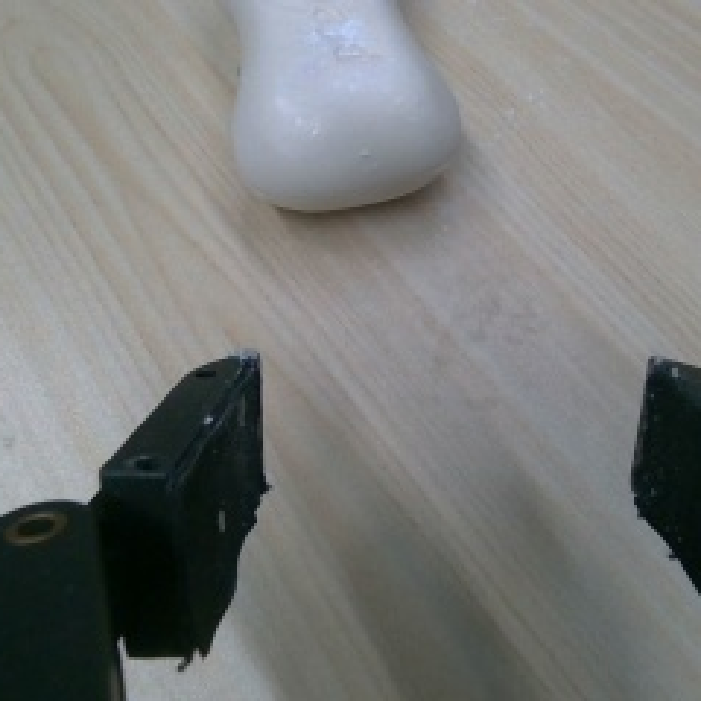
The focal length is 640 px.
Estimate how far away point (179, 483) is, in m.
0.066
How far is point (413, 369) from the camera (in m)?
0.142
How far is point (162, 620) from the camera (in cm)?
6.8
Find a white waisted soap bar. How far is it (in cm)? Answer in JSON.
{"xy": [349, 121], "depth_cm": 13.1}
